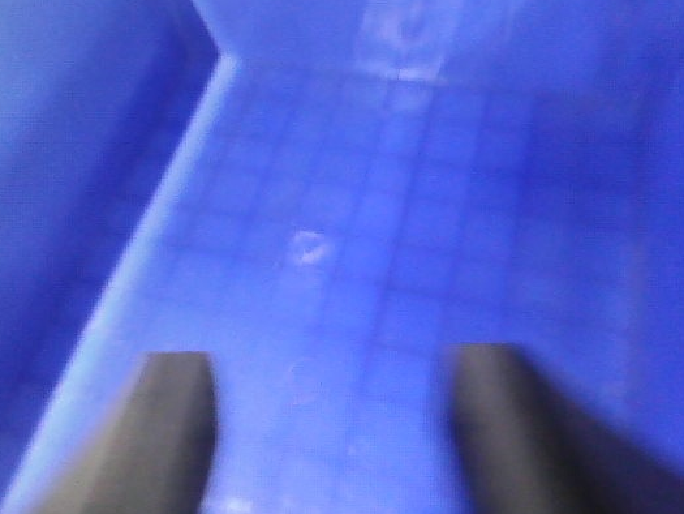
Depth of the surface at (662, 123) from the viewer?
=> 37.0 cm.
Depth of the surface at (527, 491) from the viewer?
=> 7.9 cm.
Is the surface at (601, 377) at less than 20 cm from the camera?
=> No.
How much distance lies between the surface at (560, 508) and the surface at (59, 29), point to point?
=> 34.6 cm.
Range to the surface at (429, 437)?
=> 32.6 cm.
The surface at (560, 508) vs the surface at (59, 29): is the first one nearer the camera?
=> Yes.
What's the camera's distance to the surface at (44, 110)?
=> 33.6 cm.
